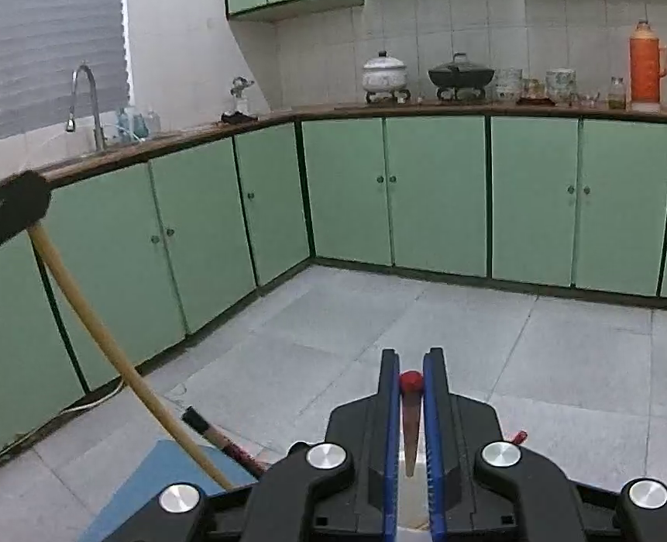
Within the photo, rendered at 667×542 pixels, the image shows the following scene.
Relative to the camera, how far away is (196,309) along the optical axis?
1.843 meters

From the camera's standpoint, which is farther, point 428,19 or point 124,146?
point 428,19

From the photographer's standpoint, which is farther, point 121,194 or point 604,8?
point 604,8

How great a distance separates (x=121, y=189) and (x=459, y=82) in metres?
1.451

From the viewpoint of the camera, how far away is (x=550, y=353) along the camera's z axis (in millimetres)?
1490

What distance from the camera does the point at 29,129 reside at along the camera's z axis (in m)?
1.607

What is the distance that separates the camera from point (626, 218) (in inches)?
60.30

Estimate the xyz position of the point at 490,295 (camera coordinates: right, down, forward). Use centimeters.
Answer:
(66.5, 10.7, 194.8)

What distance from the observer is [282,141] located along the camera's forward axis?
2.162 m

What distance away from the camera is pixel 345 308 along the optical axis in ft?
6.591

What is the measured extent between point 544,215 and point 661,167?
0.509 metres

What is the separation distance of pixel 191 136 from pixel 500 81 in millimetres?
1253

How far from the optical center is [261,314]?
204.7cm

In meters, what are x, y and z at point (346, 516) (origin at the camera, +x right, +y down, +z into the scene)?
(0.001, 0.040, 0.070)

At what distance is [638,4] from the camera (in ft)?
5.135

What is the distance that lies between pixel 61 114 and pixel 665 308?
2.636 meters

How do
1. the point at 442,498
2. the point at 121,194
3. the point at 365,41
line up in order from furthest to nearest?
1. the point at 365,41
2. the point at 121,194
3. the point at 442,498

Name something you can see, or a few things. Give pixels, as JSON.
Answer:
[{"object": "red-tipped chopstick", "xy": [412, 422]}]
